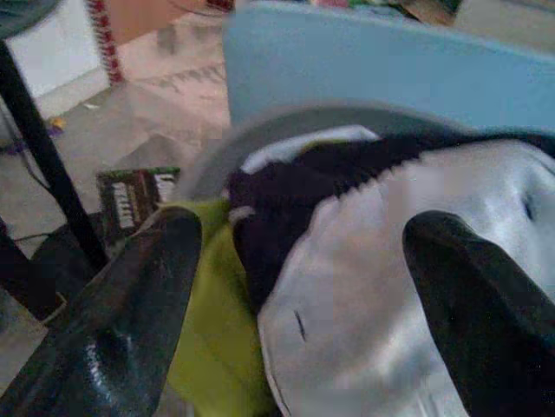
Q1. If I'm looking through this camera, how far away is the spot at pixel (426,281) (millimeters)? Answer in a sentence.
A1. The distance from the camera to the spot at pixel (426,281) is 92 millimeters.

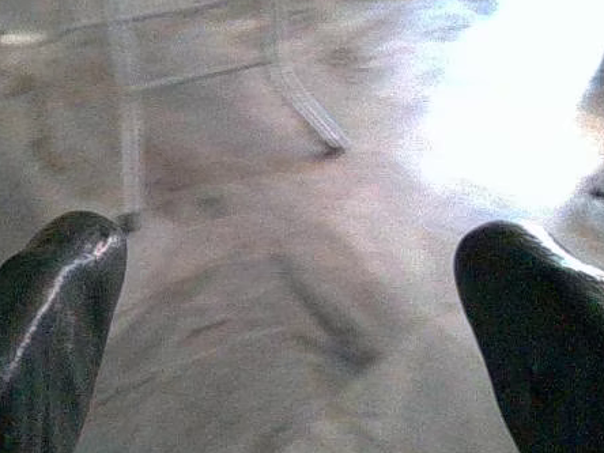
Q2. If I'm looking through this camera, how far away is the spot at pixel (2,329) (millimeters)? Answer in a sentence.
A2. The distance from the camera to the spot at pixel (2,329) is 61 millimeters.

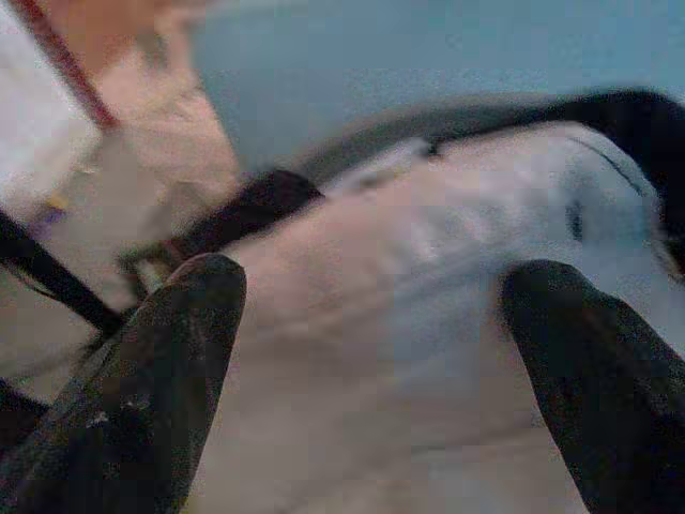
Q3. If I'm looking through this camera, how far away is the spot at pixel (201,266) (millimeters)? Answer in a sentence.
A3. The distance from the camera to the spot at pixel (201,266) is 94 millimeters.

